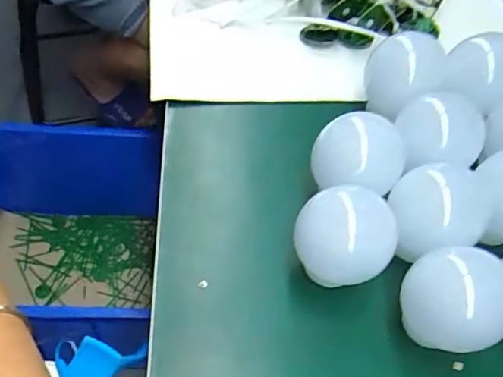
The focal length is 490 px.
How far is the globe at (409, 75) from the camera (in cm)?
37.7
